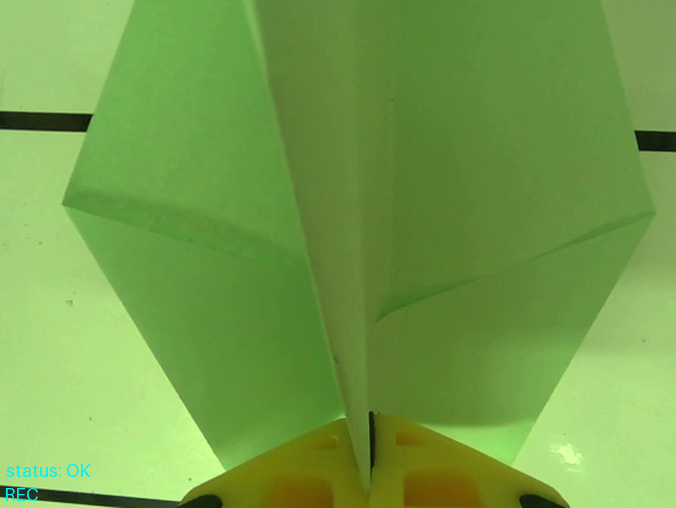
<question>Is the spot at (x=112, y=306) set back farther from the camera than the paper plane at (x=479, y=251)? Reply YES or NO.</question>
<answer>YES</answer>
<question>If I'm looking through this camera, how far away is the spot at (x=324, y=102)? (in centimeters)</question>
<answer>8.8 cm</answer>
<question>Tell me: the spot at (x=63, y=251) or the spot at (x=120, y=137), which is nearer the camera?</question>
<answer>the spot at (x=120, y=137)</answer>
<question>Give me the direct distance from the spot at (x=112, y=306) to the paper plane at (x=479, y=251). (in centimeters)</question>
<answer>8.8 cm</answer>
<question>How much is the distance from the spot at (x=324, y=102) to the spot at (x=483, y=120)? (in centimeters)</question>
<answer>3.1 cm</answer>
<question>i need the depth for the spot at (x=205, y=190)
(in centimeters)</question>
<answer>9.1 cm</answer>
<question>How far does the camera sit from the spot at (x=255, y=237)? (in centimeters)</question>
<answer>9.2 cm</answer>
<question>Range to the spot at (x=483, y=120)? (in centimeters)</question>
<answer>9.2 cm</answer>
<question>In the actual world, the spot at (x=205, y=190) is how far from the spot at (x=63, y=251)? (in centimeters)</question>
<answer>5.0 cm</answer>
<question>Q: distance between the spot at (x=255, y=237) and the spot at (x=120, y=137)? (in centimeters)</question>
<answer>3.0 cm</answer>
